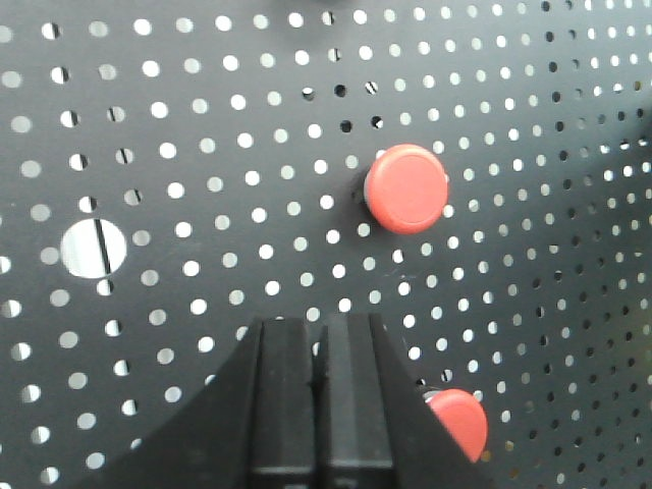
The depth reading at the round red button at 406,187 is 217 mm.
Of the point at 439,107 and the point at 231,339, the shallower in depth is the point at 231,339.
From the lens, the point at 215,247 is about 207 mm away.
